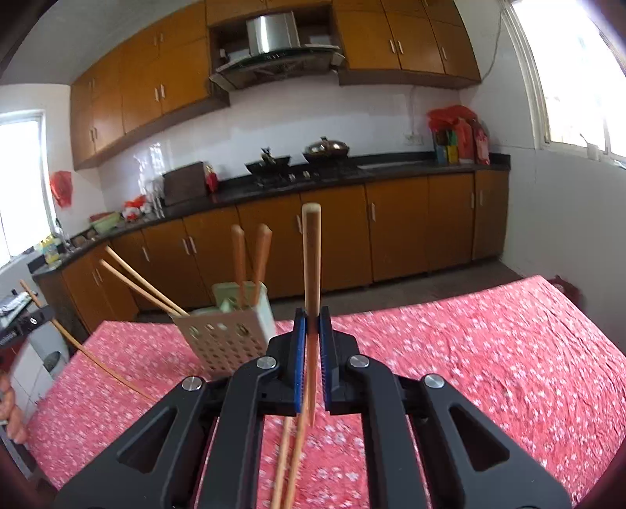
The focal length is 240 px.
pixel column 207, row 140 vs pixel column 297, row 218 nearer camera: Pixel column 297, row 218.
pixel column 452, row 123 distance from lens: 4.8 ft.
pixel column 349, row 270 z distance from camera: 5.3 ft.
